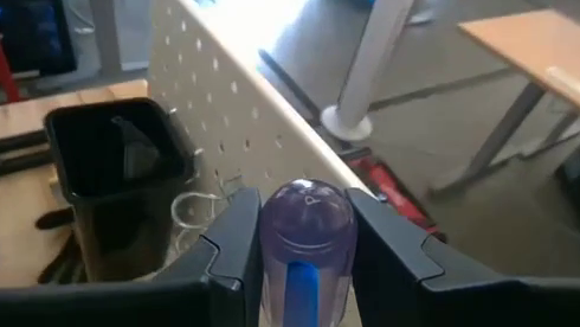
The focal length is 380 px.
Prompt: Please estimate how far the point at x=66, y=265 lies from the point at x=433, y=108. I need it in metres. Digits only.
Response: 2.446

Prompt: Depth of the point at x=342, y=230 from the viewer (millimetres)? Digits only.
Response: 88

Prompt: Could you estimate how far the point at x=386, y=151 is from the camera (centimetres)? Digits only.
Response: 219.4

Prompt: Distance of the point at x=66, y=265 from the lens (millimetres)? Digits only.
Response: 549

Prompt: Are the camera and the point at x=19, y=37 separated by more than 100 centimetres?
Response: yep

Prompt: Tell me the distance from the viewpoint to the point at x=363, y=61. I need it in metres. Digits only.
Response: 1.852

